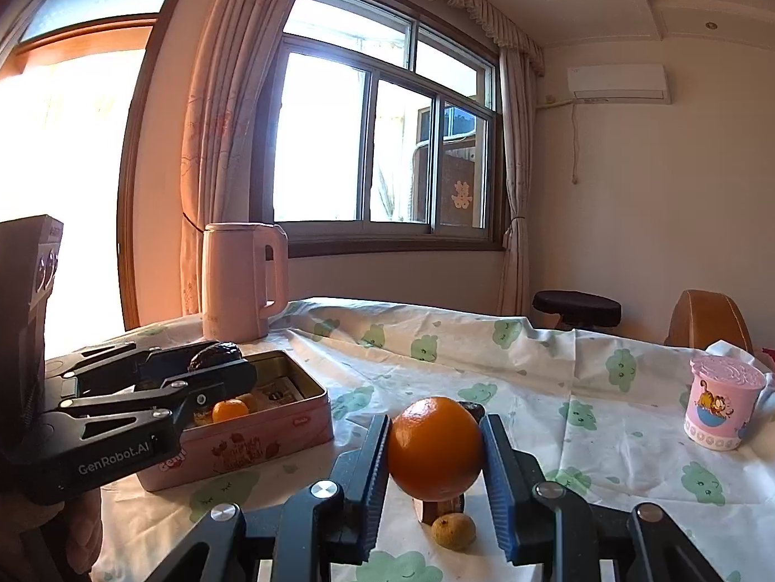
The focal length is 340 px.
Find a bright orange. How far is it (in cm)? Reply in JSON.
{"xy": [436, 453], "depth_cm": 10.0}
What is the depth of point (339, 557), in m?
0.07
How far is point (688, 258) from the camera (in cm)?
180.9
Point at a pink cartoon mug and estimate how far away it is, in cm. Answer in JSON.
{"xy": [721, 410], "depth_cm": 25.9}
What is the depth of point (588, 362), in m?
0.43
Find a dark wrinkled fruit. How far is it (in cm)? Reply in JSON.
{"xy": [223, 352], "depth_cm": 16.3}
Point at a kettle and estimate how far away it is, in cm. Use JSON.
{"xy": [238, 252], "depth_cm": 51.6}
